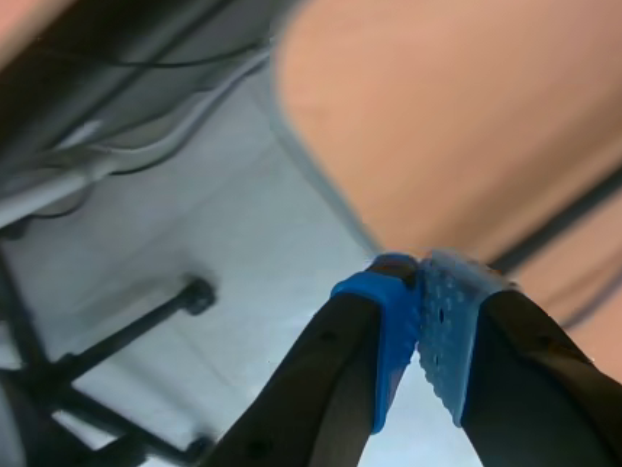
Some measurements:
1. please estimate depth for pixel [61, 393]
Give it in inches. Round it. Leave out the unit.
43
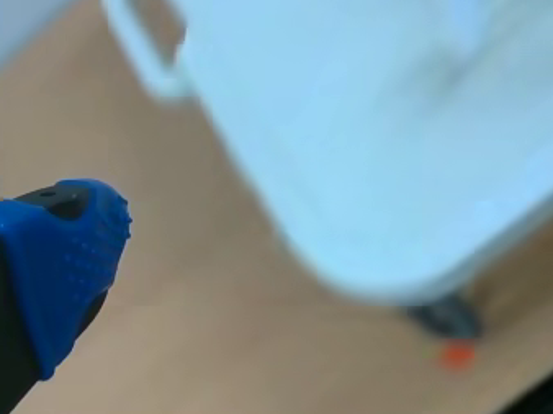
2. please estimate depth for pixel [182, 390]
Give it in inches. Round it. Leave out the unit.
22
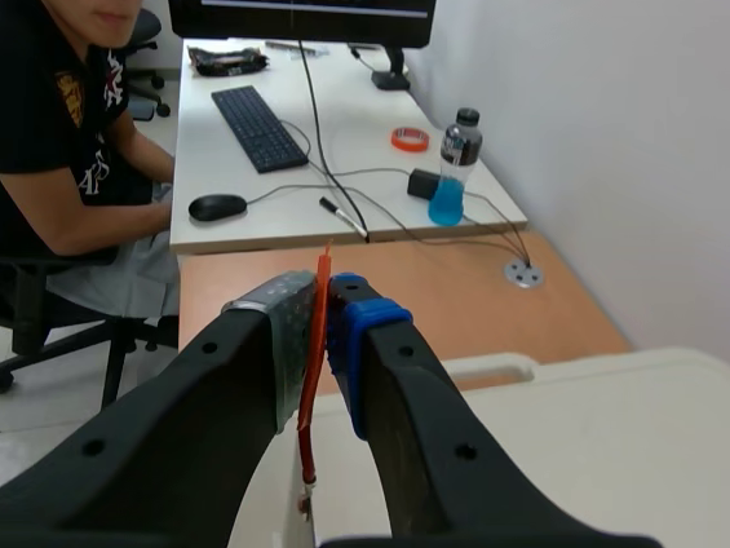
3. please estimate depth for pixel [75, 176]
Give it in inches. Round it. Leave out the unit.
35
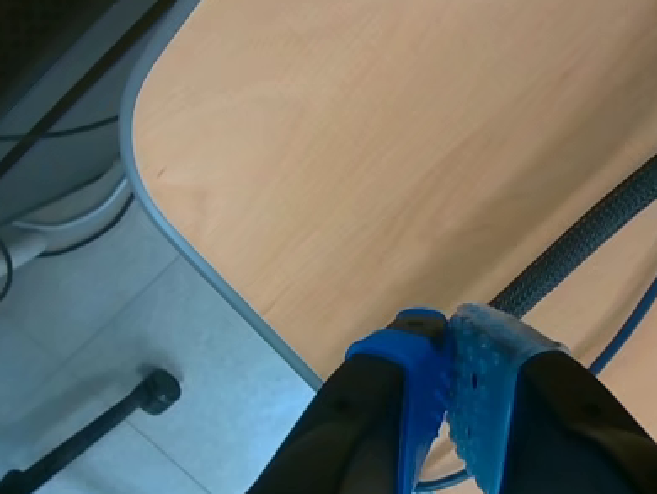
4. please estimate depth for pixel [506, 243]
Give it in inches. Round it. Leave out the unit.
11
